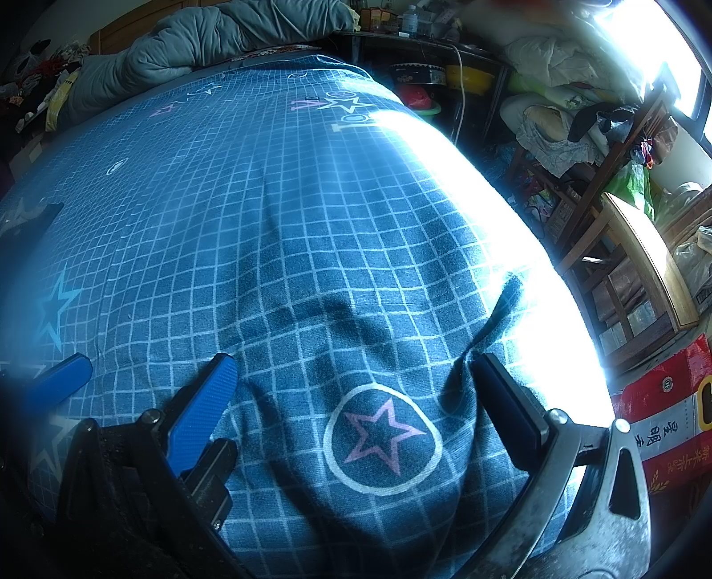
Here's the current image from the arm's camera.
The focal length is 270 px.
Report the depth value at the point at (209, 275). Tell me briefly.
From the lens, the point at (209, 275) is about 125 mm away.

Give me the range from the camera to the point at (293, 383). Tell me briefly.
From where the picture was taken, the point at (293, 383) is about 96 mm away.

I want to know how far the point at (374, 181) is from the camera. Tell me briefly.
Looking through the camera, the point at (374, 181) is about 167 mm away.

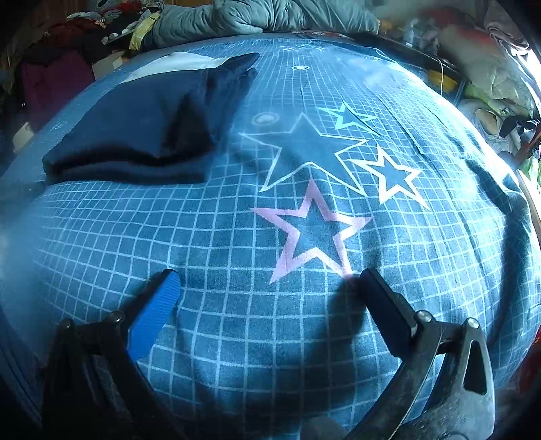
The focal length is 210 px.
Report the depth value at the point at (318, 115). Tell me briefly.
From the lens, the point at (318, 115) is about 210 mm away.

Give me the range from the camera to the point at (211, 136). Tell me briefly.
From where the picture was taken, the point at (211, 136) is about 155 mm away.

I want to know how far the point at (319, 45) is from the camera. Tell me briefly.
Looking through the camera, the point at (319, 45) is about 539 mm away.

